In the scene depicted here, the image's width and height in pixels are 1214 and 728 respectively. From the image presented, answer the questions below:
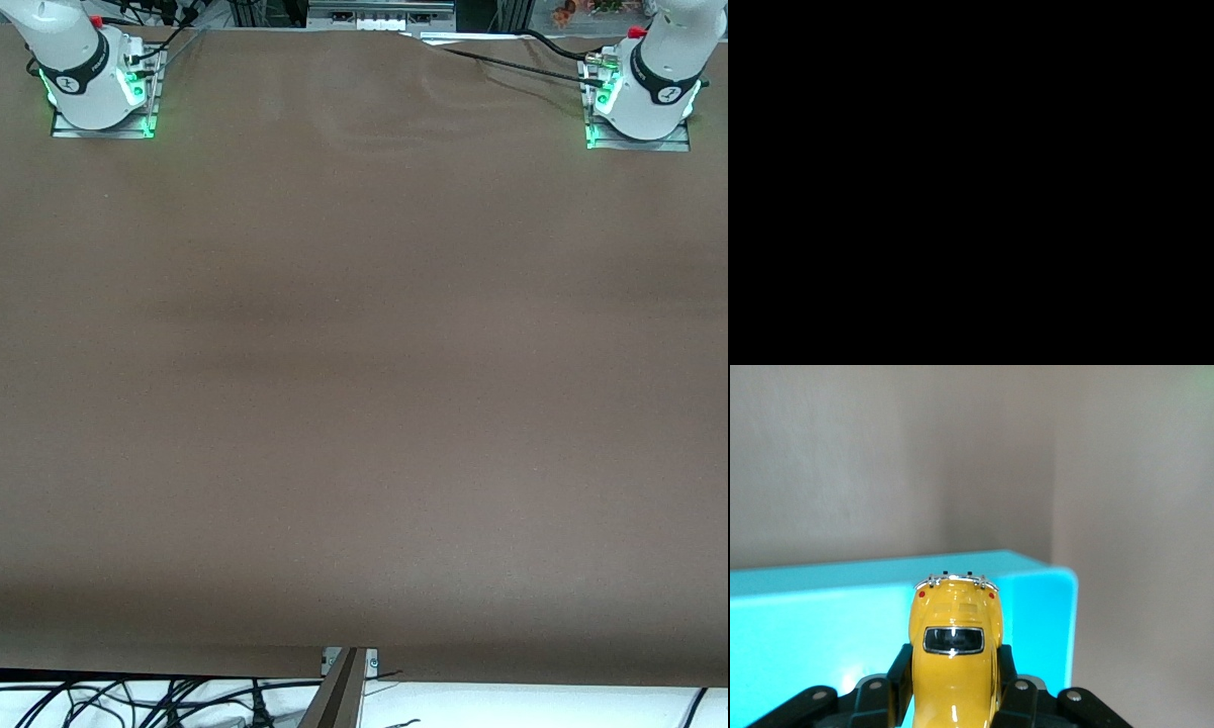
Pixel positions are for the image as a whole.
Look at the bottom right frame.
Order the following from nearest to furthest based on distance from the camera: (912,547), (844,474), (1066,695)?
(1066,695) < (844,474) < (912,547)

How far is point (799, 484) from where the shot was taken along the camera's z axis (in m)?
0.228

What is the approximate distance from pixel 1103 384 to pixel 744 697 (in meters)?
0.419

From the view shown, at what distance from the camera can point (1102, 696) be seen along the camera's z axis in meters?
0.343

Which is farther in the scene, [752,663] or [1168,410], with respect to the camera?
[1168,410]

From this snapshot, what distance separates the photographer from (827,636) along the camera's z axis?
25.3 centimetres

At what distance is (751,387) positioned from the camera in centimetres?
20.9

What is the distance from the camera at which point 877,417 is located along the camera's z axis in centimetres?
23.1

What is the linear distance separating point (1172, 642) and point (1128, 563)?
0.416 ft

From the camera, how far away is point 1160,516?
31.0 centimetres

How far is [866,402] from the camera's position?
8.93 inches

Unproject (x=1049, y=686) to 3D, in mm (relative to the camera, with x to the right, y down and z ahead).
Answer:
(60, 108, 232)

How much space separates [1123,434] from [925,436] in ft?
0.619

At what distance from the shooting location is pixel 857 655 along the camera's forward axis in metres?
0.262

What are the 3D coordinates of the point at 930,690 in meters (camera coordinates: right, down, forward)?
(-0.019, 0.059, 0.123)

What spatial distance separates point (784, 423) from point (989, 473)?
6.42 inches

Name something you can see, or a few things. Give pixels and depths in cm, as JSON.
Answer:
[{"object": "small glossy yellow beetle car", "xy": [954, 657], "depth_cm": 12.4}]

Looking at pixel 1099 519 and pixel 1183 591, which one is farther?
pixel 1183 591
